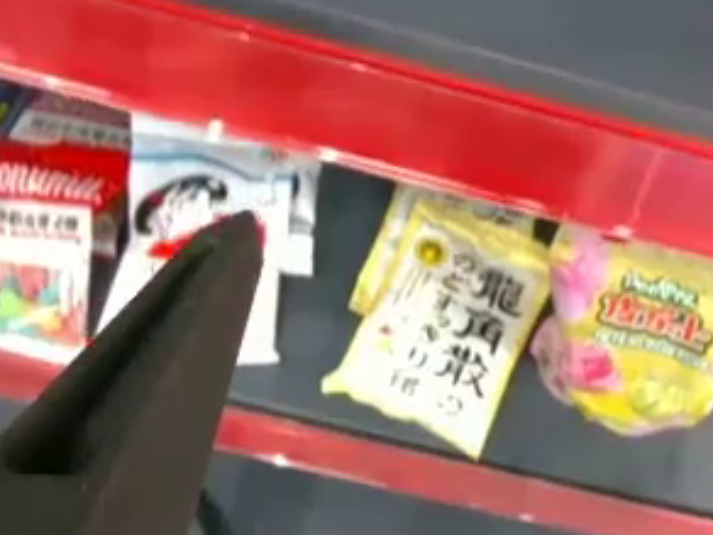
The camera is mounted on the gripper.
Prompt: Depth to point x=692, y=42, please.
Options: 26 cm | 41 cm | 17 cm
Response: 26 cm

Prompt: For point x=338, y=516 and point x=628, y=142, which is farther from the camera?
Options: point x=628, y=142 | point x=338, y=516
Response: point x=338, y=516

Prompt: distance from camera to point x=599, y=133?
Options: 6 cm | 12 cm | 3 cm | 25 cm
Response: 25 cm

Prompt: What's the camera's distance to point x=267, y=72?
Options: 27 cm | 17 cm
Response: 27 cm

